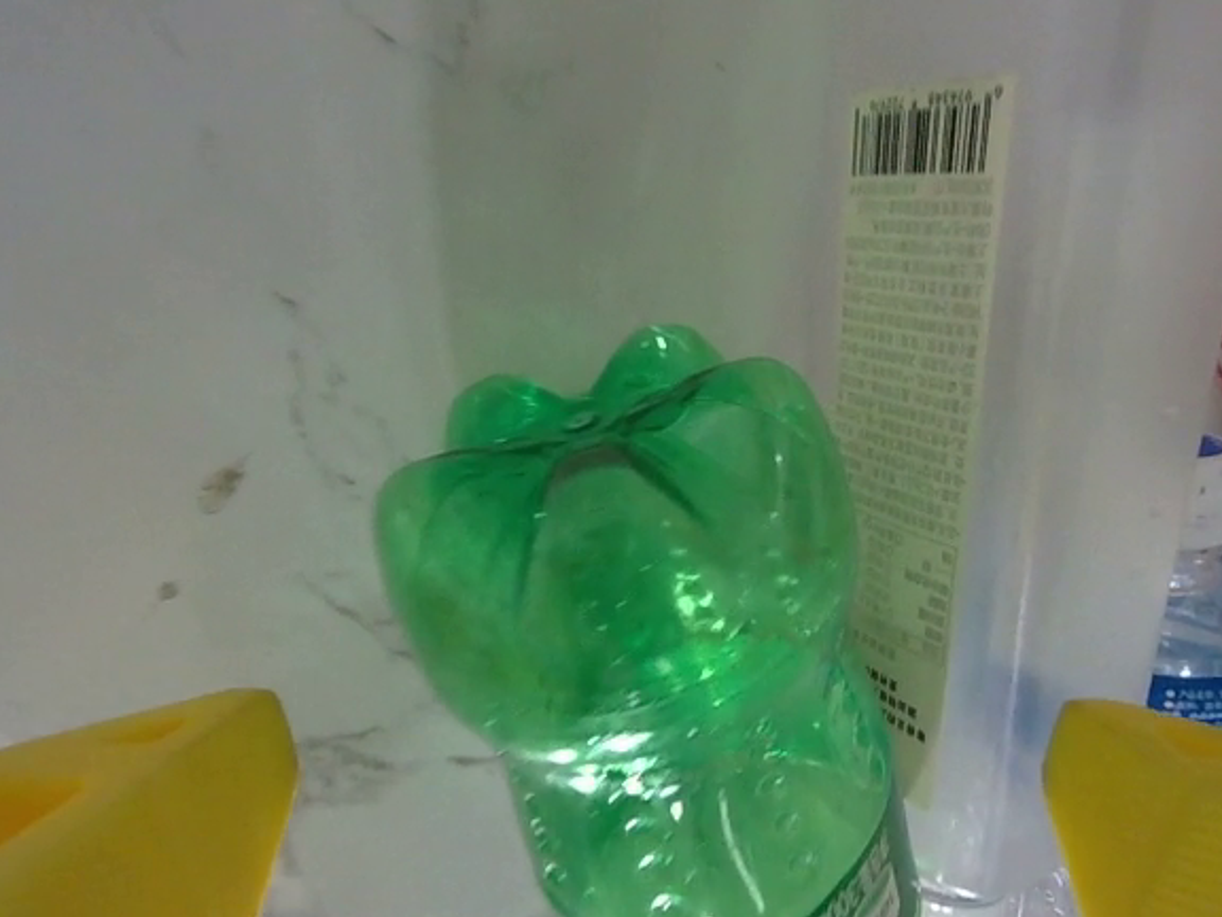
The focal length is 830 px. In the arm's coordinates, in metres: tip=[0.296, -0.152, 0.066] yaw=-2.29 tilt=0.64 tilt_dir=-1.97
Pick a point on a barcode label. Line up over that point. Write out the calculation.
Barcode label: pixel (917, 395)
Where the gripper would land: (660, 729)
Error right in the image ≈ 0.066 m
Error up in the image ≈ 0.027 m
Image right, in the arm's axes = (cos(yaw), sin(yaw)) = (cos(-2.29), sin(-2.29)) = (-0.659, -0.752)
Image up, in the arm's axes = (-sin(yaw), cos(yaw)) = (0.752, -0.659)
Move = error right × image right + error up × image up = 0.066 × (-0.659, -0.752) + 0.027 × (0.752, -0.659) = (-0.023, -0.067) m
Target = tip + move = (0.296, -0.152) + (-0.023, -0.067) = (0.273, -0.219) m
Length of the move = √((-0.023)² + (-0.067)²) = 0.071 m
Lined up already (within 0.02 m)? 0.071 ≥ 0.02, so no
